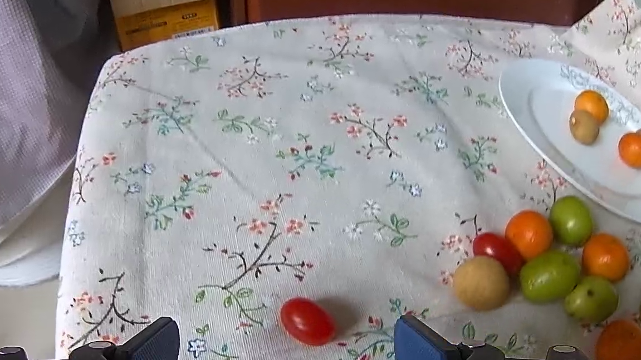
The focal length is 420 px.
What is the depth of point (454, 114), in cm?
29.8
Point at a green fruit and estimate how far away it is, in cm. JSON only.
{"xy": [548, 276], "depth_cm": 18.6}
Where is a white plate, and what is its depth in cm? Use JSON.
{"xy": [538, 90], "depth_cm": 31.7}
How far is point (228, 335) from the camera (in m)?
0.19
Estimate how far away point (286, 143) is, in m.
0.27
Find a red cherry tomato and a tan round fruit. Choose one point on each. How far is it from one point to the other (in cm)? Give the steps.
Red cherry tomato: at (307, 321), depth ≈ 18.2 cm
Tan round fruit: at (480, 279), depth ≈ 18.8 cm
Gap in the image plane ≈ 8.8 cm
Depth gap = 18.8 - 18.2 = 0.6 cm
Total distance = √(gap in the image plane² + depth gap²) = √(8.8² + 0.6²) = 8.8 cm
